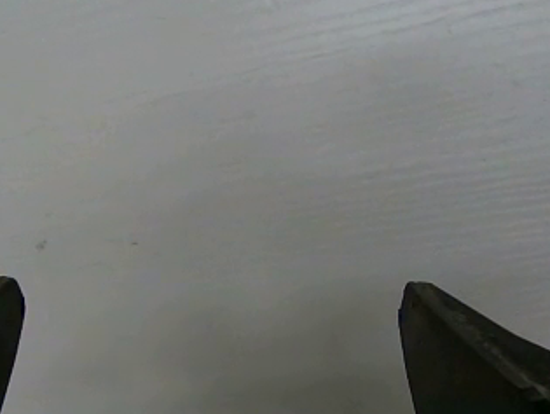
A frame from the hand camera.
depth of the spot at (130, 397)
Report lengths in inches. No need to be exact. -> 10 in
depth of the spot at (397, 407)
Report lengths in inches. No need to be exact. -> 10 in
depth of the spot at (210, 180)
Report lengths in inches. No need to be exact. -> 10 in
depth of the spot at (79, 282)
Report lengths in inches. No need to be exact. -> 10 in
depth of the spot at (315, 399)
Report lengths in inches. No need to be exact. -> 10 in
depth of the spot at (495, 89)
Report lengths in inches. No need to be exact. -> 9 in
